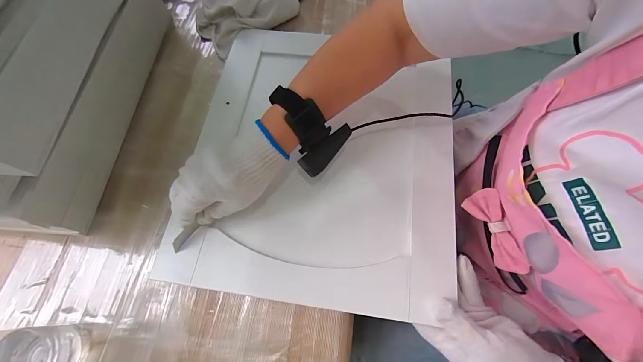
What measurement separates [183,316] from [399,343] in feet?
0.853

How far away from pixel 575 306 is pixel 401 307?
14.3cm

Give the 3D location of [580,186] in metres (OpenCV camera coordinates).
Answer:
(0.194, 0.004, 0.211)

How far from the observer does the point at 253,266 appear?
31.7cm

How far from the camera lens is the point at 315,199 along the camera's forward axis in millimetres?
344

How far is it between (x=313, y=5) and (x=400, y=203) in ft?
1.244

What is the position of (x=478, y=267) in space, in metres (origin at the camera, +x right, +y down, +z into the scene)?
(0.217, 0.119, 0.388)

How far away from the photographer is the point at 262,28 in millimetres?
460

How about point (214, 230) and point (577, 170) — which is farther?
point (214, 230)

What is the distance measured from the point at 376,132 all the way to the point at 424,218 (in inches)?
5.08

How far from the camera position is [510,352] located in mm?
252

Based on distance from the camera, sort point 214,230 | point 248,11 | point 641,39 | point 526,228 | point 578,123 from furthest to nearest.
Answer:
1. point 248,11
2. point 214,230
3. point 526,228
4. point 578,123
5. point 641,39

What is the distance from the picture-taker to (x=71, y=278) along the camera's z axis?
33.2 centimetres

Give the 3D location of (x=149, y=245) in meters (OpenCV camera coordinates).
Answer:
(-0.209, 0.078, 0.343)

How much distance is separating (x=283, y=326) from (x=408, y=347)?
0.167 meters

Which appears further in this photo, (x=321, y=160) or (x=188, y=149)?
(x=188, y=149)

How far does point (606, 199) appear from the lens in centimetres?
20.0

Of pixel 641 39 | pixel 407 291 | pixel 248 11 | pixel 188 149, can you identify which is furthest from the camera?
pixel 248 11

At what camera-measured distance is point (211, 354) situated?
295 millimetres

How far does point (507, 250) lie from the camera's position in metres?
0.298

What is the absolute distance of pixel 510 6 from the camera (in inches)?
8.36

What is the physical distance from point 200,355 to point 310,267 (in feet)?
0.475
